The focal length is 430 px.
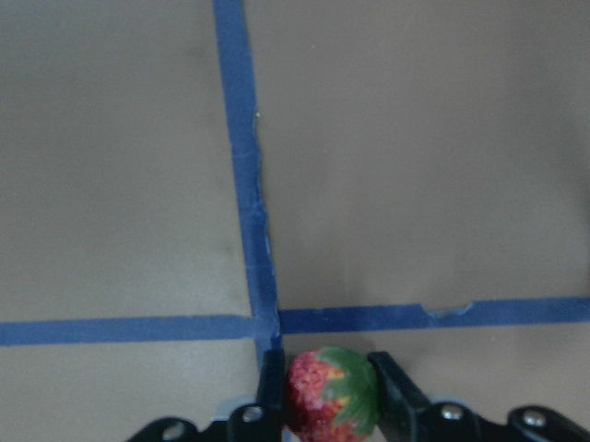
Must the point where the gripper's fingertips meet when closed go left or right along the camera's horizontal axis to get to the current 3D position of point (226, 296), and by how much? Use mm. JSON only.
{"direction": "left", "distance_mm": 37}

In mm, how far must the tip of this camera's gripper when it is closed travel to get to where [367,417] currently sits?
36

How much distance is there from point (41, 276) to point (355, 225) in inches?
4.45

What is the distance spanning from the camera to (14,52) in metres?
0.132

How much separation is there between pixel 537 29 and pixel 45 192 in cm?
16.1

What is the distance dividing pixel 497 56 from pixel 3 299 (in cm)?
18.6

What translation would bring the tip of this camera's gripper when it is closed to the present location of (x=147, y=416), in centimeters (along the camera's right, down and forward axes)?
(-7.0, 1.8, 0.7)

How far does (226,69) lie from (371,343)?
0.103 metres

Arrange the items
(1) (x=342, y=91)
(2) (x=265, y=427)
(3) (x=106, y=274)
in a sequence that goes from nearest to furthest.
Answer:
(2) (x=265, y=427)
(1) (x=342, y=91)
(3) (x=106, y=274)

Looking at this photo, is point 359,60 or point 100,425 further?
point 100,425

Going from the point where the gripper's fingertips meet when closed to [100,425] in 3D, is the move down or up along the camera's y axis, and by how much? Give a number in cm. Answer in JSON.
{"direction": "down", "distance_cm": 2.4}

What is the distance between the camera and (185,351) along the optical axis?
0.518 feet

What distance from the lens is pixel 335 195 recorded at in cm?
13.7

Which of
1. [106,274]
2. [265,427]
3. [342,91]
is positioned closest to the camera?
[265,427]

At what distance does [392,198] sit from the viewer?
0.136m

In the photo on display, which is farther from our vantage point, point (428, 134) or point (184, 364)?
point (184, 364)

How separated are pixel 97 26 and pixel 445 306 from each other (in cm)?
14.2

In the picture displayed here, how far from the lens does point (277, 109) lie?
131 mm

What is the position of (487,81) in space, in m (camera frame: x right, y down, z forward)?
(0.056, -0.041, 0.125)

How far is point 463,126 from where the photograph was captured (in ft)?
0.422

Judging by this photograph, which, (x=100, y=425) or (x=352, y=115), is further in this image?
(x=100, y=425)

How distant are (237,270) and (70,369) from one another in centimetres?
8.0

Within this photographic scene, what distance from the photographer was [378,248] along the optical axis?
0.463ft

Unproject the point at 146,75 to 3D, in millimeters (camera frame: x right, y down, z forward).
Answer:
(-46, -45, 131)

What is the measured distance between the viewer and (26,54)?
0.132 m

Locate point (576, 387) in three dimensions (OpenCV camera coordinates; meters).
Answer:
(0.099, 0.058, 0.150)

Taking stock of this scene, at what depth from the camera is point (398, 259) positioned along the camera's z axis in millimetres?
142
